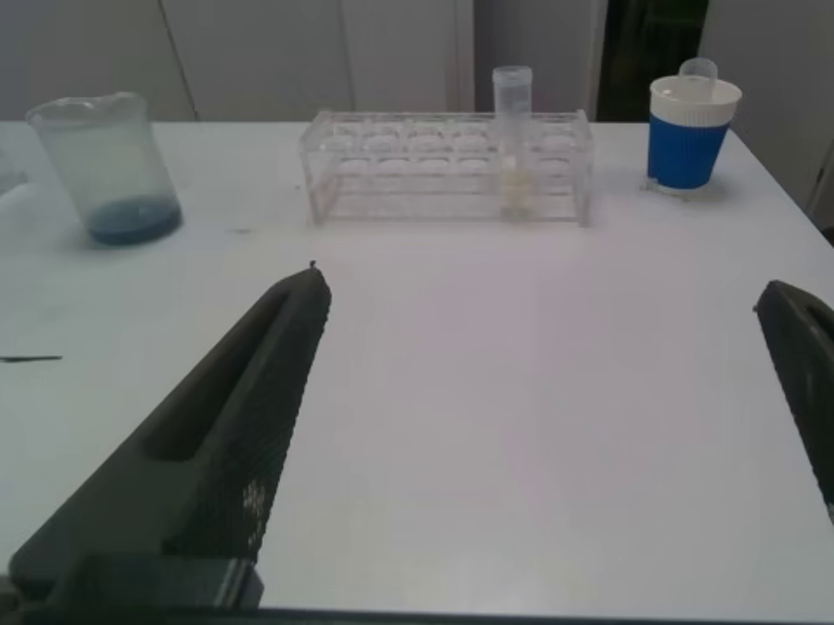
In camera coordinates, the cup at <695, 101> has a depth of 18.8 inches.
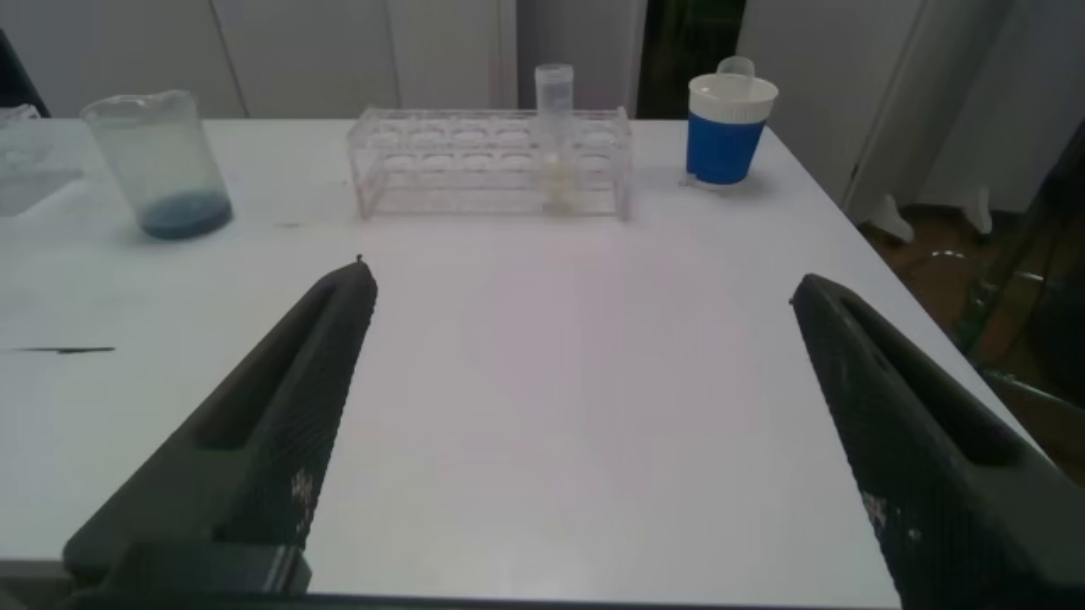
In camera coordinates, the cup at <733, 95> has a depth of 19.2 inches.
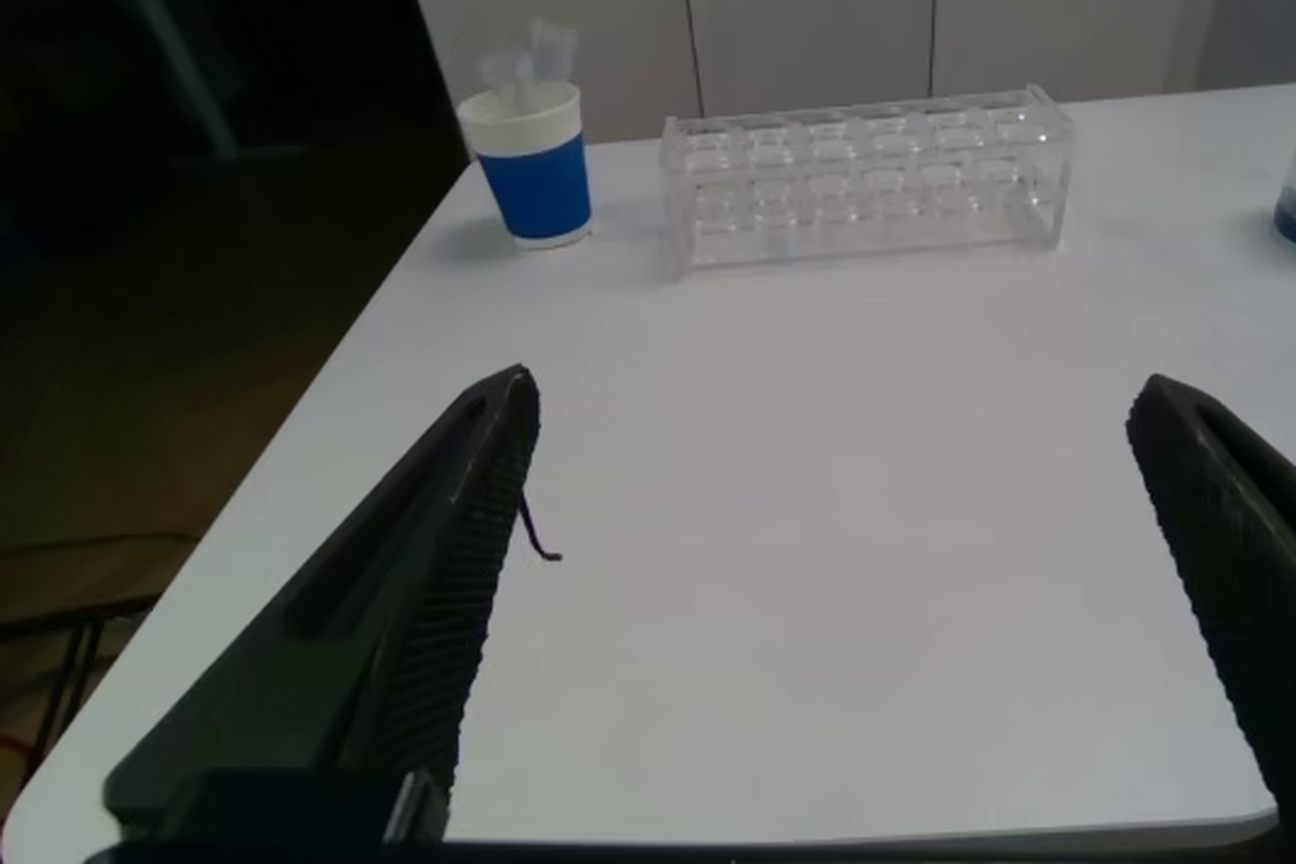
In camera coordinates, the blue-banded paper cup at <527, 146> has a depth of 19.1 inches.
